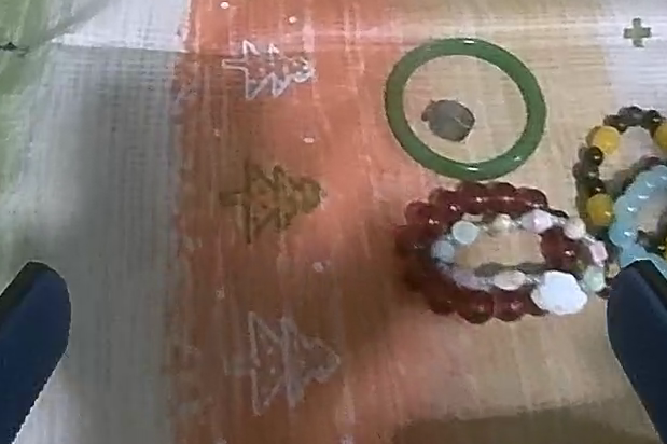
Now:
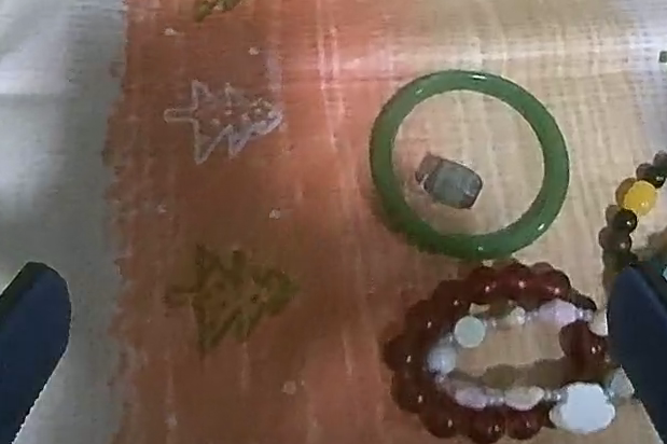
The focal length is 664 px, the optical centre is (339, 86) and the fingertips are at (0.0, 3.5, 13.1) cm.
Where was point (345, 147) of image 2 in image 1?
[365, 93]
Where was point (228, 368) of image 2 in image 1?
[268, 251]
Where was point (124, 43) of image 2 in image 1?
[188, 12]
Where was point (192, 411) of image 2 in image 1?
[237, 285]
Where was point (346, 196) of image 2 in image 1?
[365, 129]
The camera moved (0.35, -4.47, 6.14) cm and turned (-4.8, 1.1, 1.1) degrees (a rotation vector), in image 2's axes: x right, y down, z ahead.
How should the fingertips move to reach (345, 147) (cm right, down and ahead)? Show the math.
In image 1: (365, 93)
Lens distortion: small
Corrected for the turn = (365, 93) rotated by (4.8, -1.1, -1.1) degrees = (352, 37)
Shift in y = 37 - 147 = -110 px
Pixels from centre = 37 - 86 = -49 px
Depth = (focal length · move down - pixels from centre · move ahead) / shift = (664 · (-4.47) - (-49) · 6.14) / (-110) = (-2968.08 - (-300.86)) / (-110) = -2667.22 / (-110) = 24.2 cm
Right of the camera = (x - centre x) · depth / focal length = (345 - 339) · 24.2 / 664 = 0.2 cm
Down from the camera = (y - centre y) · depth / focal length = (147 - 86) · 24.2 / 664 = 2.2 cm
Offset = (right, down, depth) - fingertips = (0.2, 2.2, 24.2) - (0.0, 3.5, 13.1) = (0.2, -1.3, 11.1) cm
If I closed now, would that point be between the fingertips? no
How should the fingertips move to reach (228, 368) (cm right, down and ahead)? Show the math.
In image 1: (268, 251)
Lens distortion: too large to triangulate
Depth ≈ 19.2 cm
Right of the camera ≈ -3.4 cm
Down from the camera ≈ 8.8 cm
Offset = (right, down, depth) - fingertips = (-3.4, 8.8, 19.2) - (0.0, 3.5, 13.1) = (-3.4, 5.3, 6.1) cm
If I closed now, would that point be between the fingertips? no
